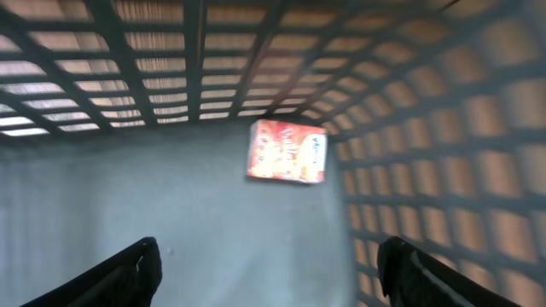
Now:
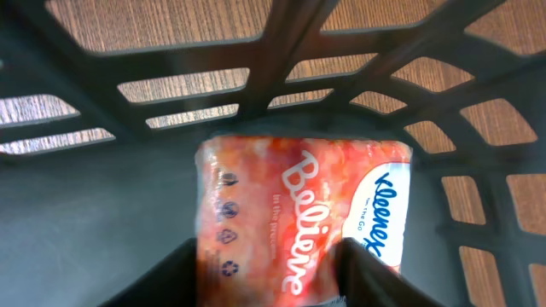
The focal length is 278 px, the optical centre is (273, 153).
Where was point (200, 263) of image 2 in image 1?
on the gripper
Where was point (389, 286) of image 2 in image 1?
on the gripper
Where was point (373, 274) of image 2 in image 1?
on the gripper
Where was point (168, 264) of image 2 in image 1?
on the gripper
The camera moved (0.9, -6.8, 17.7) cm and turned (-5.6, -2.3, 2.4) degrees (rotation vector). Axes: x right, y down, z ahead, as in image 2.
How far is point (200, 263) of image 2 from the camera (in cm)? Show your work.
Same point in image 1: it moves with the camera, so can't triangulate
Depth by eye ≈ 7.7 cm
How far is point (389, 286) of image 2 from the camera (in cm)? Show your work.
Same point in image 1: it moves with the camera, so can't triangulate
Depth by eye ≈ 6.1 cm
